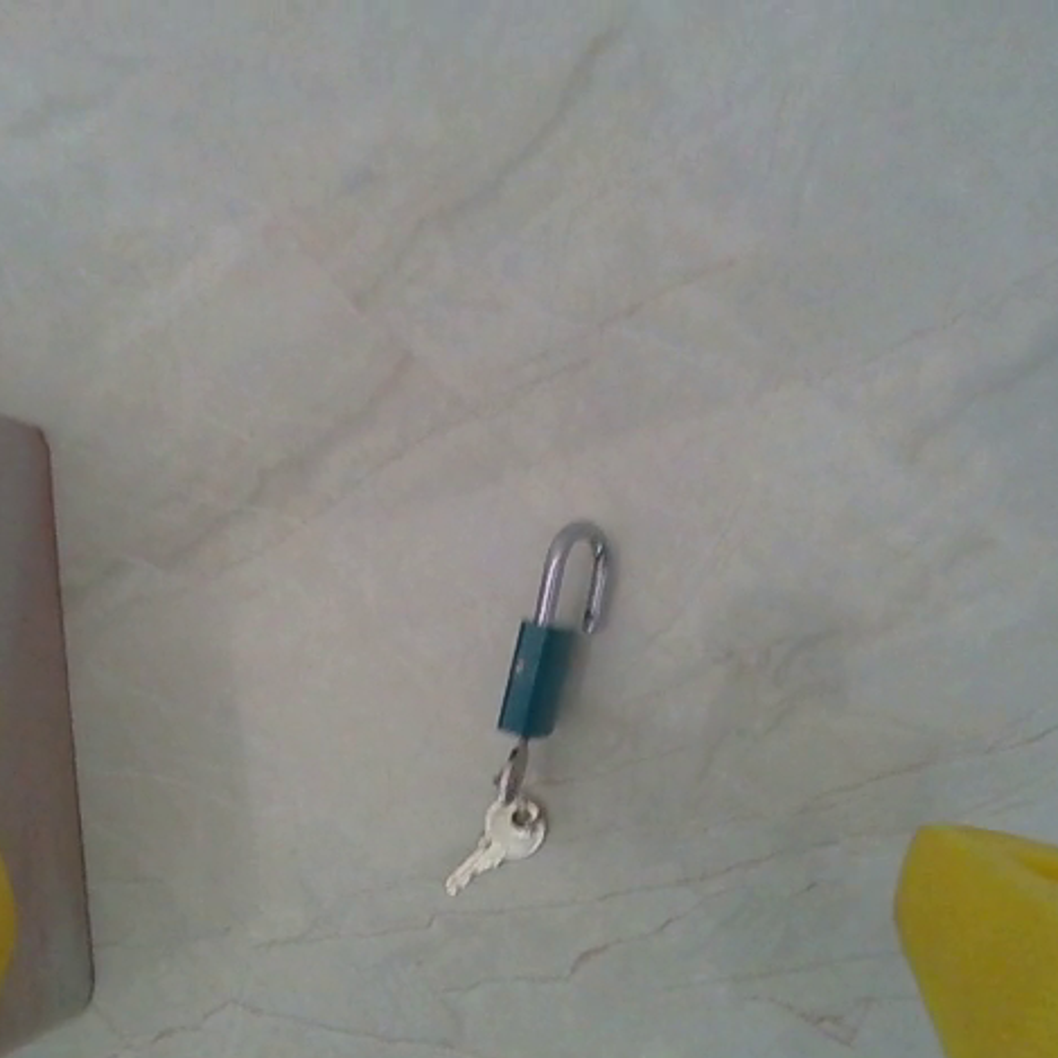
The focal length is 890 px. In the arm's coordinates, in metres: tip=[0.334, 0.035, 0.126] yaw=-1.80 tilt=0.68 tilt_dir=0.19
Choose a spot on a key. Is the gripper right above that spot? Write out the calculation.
Key: pixel (515, 829)
Spot straight below the gripper: (609, 771)
Error right in the image ≈ -0.023 m
Error up in the image ≈ -0.013 m
Image right, in the arm's axes = (cos(yaw), sin(yaw)) = (cos(-1.80), sin(-1.80)) = (-0.227, -0.974)
Image up, in the arm's axes = (-sin(yaw), cos(yaw)) = (0.974, -0.227)
Move = error right × image right + error up × image up = -0.023 × (-0.227, -0.974) + (-0.013) × (0.974, -0.227) = (-0.007, 0.025) m
Target = tip + move = (0.334, 0.035) + (-0.007, 0.025) = (0.327, 0.060) m
Distance to move = √((-0.007)² + 0.025²) = 0.026 m
Lined up (within 0.02 m)? 0.026 ≥ 0.02, so no
